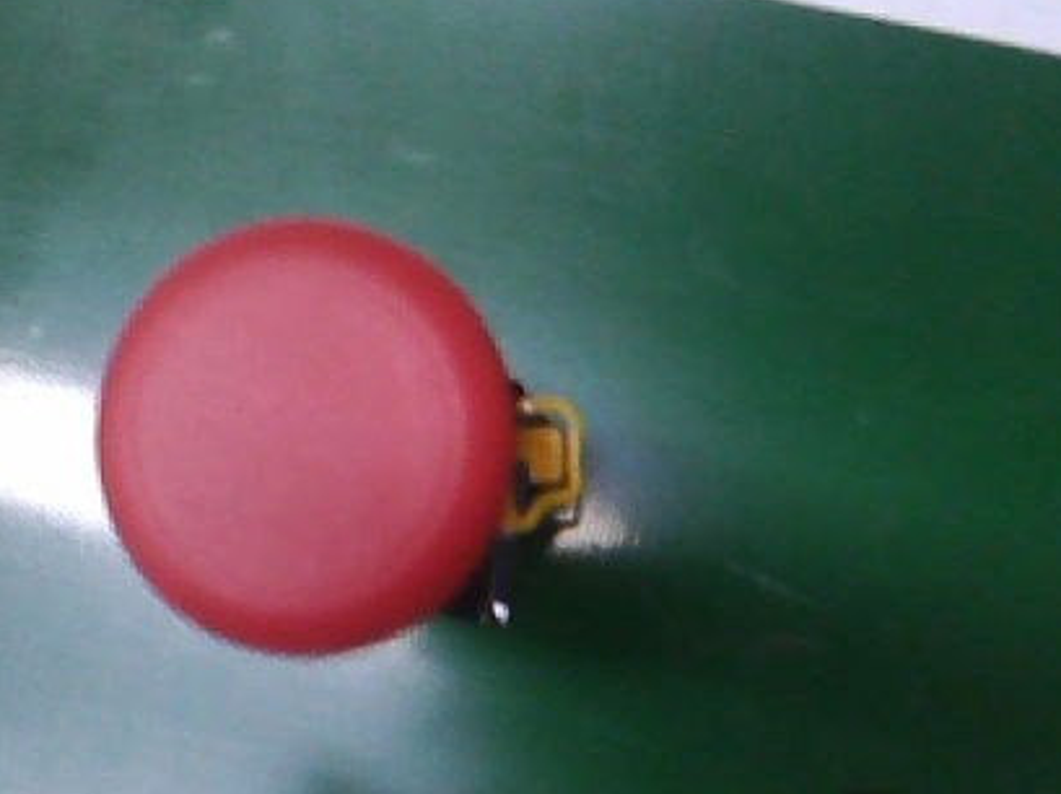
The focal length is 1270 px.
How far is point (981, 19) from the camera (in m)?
0.254
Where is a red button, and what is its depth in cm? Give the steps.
Location: (309, 403)
Edges: (307, 221), (307, 652)
Apparent size = 652 - 221 = 431 px
Physical size ≈ 3.0 cm
Distance from the camera = focal length × physical size / apparent size = 1270 × 3.0 / 431 = 8.8 cm
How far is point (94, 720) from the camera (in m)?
0.189
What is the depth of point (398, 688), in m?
0.186
